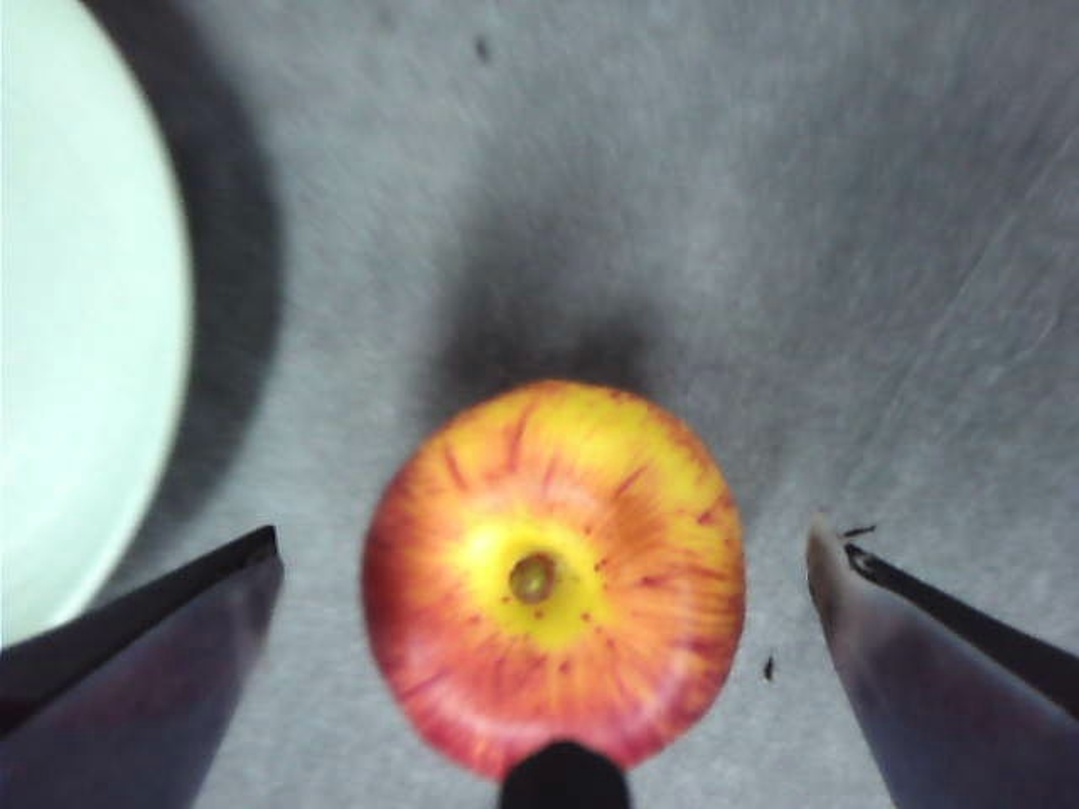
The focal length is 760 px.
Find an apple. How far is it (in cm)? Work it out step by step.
Pixel: (553, 575)
Edge pixels: (363, 594), (743, 559)
Span in pixels = √((743 - 363)² + (594 - 559)²) = 382 px
Physical span ≈ 6.4 cm
Depth = focal length × physical span / span in pixels = 760 × 6.4 / 382 = 12.7 cm
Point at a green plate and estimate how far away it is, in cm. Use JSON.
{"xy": [76, 371], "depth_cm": 18.1}
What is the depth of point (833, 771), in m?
0.185
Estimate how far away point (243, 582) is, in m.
0.113
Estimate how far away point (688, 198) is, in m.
0.185
